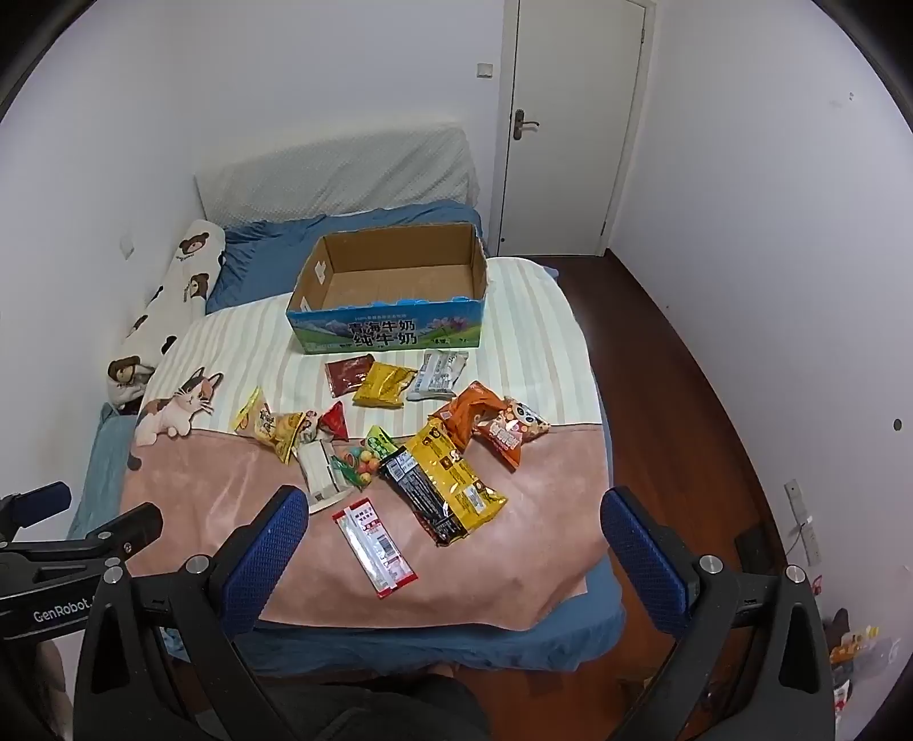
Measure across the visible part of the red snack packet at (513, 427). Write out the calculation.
Real size ~ 8.1 cm
Opposite edges: (494, 447), (531, 409)
Apparent size = sqrt((531 - 494)**2 + (447 - 409)**2) = 53 px
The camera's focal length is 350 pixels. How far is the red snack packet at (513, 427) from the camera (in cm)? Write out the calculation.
Depth = focal length * real size / apparent size = 350 * 8.1 / 53 = 53.5 cm
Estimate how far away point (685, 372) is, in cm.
165.3
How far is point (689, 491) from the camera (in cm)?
127.1
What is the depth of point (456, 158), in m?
1.519
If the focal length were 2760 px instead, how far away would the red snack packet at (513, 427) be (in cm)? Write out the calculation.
Depth = focal length * real size / apparent size = 2760 * 8.1 / 53 = 421.8 cm
